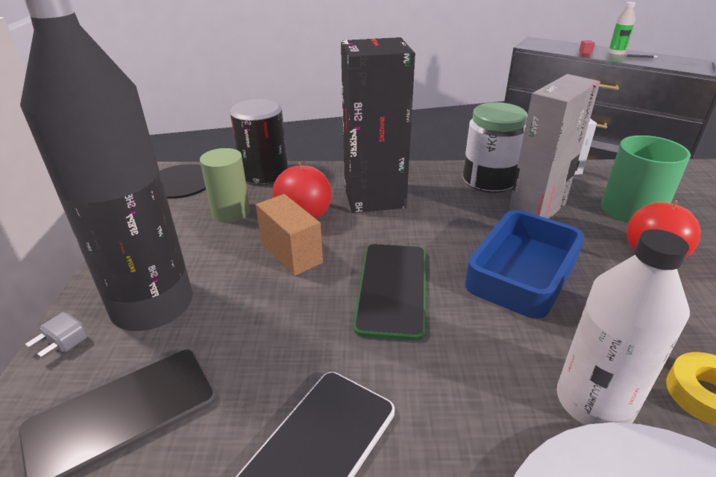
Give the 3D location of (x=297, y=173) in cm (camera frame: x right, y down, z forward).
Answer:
(-7.7, -8.3, 63.5)

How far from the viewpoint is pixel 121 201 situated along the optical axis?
16.91 inches

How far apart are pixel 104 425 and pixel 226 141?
284.1 centimetres

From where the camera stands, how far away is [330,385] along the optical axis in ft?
1.460

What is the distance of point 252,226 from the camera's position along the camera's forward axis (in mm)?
665

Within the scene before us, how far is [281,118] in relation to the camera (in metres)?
0.720

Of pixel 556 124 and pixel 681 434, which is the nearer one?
pixel 681 434

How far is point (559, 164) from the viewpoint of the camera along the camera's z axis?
0.611 meters

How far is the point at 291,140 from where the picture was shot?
3.085 metres

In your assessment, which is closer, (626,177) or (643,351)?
(643,351)

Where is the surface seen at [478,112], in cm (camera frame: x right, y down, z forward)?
(16.7, -17.6, 69.1)

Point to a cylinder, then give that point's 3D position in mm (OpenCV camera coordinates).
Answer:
(225, 184), at (-170, -70, 639)

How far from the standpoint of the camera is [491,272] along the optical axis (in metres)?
0.529

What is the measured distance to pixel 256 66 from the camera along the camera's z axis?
307.6cm

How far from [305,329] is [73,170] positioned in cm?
25.5

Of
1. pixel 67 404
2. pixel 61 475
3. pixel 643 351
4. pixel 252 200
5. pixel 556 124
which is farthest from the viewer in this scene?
pixel 252 200

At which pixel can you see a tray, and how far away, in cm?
(524, 261), 59.5 cm

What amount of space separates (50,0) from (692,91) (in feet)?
6.502

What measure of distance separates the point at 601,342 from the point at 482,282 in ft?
0.566
